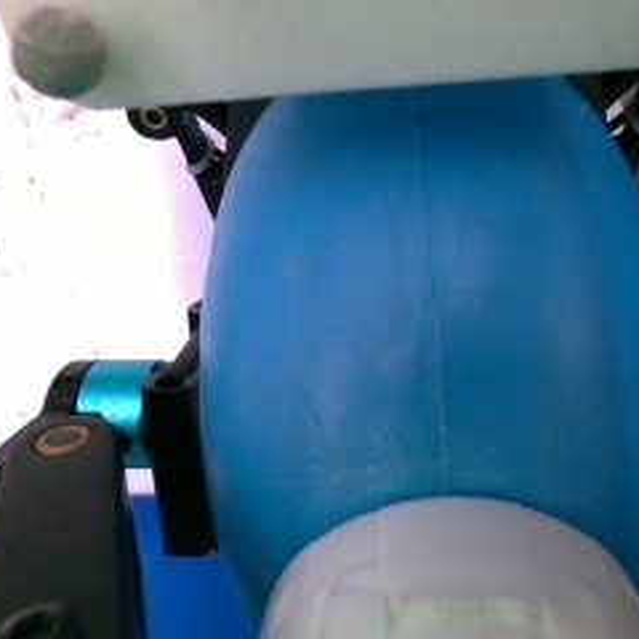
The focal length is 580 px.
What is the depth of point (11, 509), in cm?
6.3
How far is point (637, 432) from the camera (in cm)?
7.0
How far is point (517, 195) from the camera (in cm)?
7.3
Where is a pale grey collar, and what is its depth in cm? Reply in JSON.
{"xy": [459, 587], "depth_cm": 5.5}
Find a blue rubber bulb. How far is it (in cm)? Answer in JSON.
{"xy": [437, 331], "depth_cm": 6.9}
